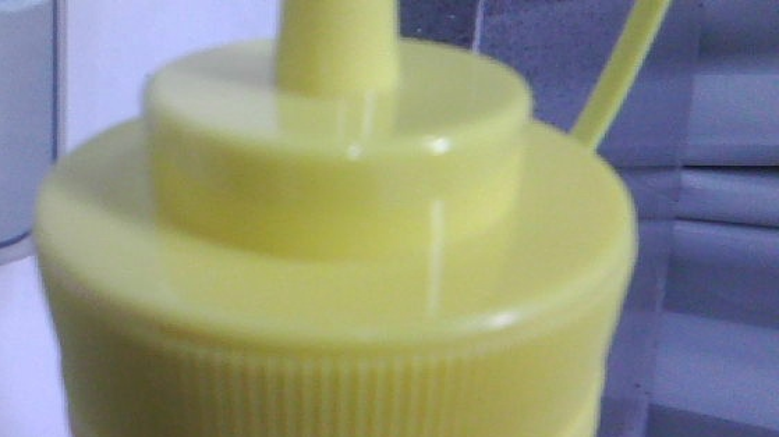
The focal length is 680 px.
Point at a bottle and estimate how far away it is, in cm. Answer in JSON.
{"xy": [335, 274], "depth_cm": 5.8}
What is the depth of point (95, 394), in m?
0.063
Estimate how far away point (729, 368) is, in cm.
82.1
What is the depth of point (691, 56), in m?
0.752
